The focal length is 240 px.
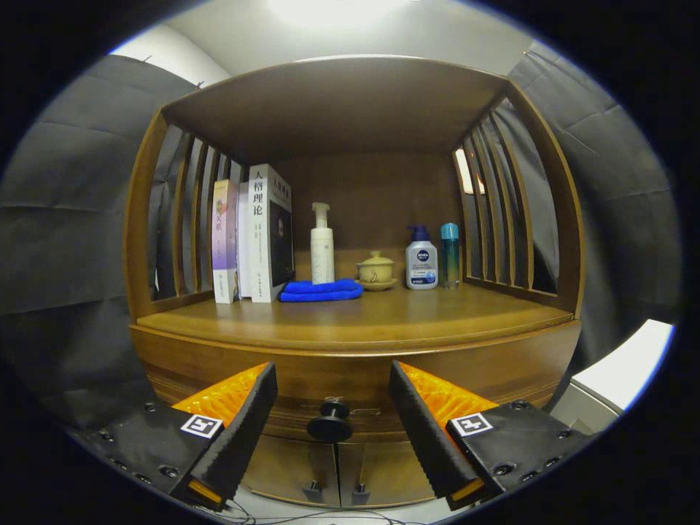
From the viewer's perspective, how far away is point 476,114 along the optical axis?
0.314 m

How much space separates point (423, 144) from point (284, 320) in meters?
0.517

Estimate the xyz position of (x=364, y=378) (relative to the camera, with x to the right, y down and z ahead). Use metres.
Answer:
(0.014, 0.111, 0.177)

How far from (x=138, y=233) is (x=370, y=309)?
0.336 m

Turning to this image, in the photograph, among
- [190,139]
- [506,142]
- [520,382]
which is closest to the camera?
[520,382]

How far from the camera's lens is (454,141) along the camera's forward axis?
0.444 meters

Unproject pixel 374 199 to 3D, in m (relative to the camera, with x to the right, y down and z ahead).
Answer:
(0.058, -0.169, 0.540)

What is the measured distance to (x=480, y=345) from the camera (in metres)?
0.175

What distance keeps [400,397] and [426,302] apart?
234 mm

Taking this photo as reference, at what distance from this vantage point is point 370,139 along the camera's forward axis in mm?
463

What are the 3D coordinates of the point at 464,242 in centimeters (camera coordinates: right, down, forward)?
(26.6, -5.5, 51.2)

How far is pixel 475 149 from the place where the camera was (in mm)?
383

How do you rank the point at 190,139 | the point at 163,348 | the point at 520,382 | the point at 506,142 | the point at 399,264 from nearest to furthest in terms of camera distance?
the point at 520,382
the point at 163,348
the point at 506,142
the point at 190,139
the point at 399,264

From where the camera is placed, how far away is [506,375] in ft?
0.559

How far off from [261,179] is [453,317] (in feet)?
1.224

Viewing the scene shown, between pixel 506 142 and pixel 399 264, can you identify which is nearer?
pixel 506 142

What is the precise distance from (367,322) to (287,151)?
0.477 meters

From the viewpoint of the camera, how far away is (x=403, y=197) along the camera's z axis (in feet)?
1.759

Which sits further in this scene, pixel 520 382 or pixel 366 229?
pixel 366 229

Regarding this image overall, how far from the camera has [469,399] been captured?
0.086m

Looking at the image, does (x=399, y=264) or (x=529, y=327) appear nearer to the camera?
(x=529, y=327)

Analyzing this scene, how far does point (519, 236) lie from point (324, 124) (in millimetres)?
409

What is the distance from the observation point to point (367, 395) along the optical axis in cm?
17.6
